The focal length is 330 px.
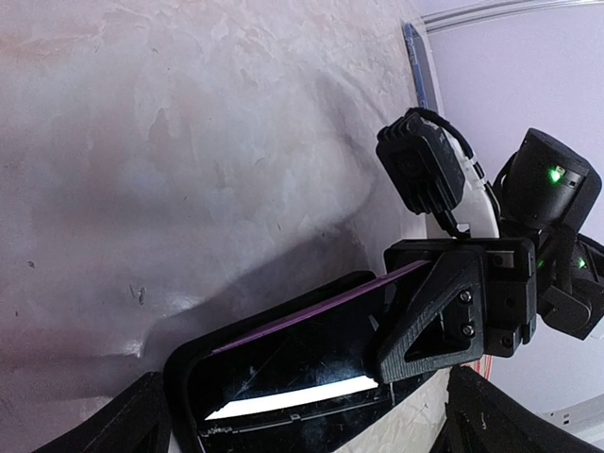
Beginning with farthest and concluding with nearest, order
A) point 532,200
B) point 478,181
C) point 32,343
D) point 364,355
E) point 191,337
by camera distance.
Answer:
point 532,200
point 478,181
point 364,355
point 191,337
point 32,343

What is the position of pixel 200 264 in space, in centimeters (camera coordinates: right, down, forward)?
(-3.7, 1.4, 11.7)

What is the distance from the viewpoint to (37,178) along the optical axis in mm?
71

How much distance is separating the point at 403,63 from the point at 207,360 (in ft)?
1.273

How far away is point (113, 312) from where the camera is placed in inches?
3.45

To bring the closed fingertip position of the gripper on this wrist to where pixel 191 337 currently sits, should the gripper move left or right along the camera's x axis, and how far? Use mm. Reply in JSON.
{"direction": "left", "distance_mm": 41}

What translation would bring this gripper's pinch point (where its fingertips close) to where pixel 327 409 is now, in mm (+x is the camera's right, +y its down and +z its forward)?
(9, 25, 31)

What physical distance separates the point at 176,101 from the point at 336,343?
113mm

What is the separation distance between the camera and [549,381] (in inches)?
19.30

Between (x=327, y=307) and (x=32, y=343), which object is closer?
(x=32, y=343)

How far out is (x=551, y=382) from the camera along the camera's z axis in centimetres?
48.8

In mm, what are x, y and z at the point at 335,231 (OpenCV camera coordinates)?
(19, 3, 194)

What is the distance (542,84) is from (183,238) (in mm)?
687

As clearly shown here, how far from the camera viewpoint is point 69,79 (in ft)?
0.255

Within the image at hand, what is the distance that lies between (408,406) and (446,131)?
0.264 metres

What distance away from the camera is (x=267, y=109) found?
0.153 meters

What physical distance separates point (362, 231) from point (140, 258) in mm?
157

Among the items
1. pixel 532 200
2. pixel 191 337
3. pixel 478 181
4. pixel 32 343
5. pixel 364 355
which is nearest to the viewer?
pixel 32 343

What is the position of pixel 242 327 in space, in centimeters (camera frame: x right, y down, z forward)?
(-2.3, 3.8, 12.1)

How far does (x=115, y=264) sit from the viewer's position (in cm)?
9.0

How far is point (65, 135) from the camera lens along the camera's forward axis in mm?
78

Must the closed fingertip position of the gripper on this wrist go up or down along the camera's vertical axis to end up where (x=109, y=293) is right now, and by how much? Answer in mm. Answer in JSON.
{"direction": "up", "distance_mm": 31}

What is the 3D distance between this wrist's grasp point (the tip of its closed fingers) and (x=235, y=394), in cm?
2.6

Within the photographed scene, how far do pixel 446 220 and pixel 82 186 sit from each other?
0.180 metres

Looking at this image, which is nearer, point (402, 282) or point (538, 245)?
point (402, 282)

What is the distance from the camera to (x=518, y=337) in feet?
0.519

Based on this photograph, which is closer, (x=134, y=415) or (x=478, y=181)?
(x=134, y=415)
